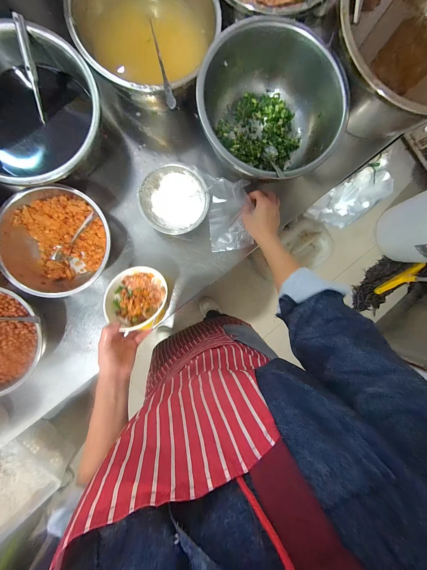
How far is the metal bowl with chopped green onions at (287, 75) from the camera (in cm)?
44.2
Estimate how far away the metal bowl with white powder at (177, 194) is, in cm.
47.0
